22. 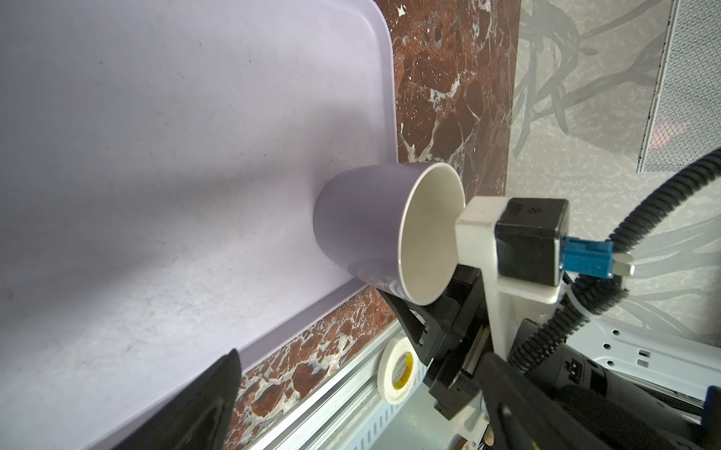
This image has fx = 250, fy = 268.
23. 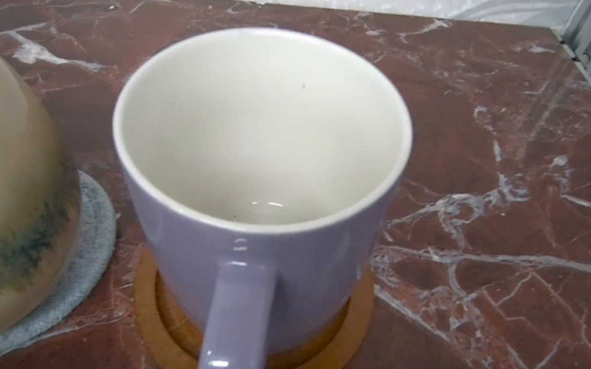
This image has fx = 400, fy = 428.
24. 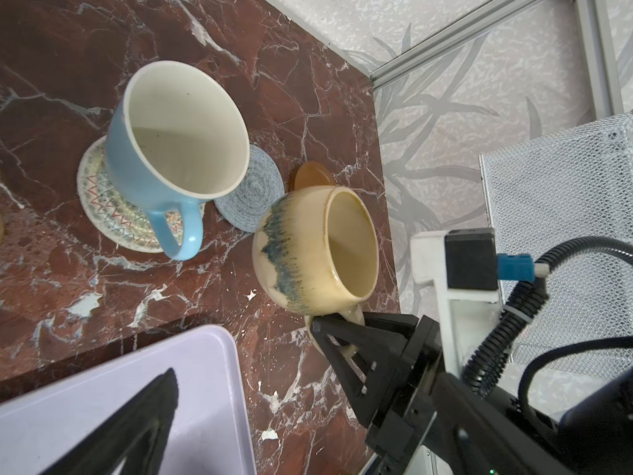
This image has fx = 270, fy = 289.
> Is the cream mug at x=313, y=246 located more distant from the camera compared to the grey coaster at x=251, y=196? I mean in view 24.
Nope
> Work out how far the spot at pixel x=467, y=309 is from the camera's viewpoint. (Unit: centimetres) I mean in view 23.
19.1
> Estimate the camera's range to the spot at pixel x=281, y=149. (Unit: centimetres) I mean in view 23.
17.1
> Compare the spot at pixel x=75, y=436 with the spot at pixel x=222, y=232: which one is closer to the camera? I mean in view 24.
spot at pixel x=75, y=436
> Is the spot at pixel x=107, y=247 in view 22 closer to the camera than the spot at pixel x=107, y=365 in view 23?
Yep
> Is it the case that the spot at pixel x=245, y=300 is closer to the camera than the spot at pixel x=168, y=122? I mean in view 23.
Yep
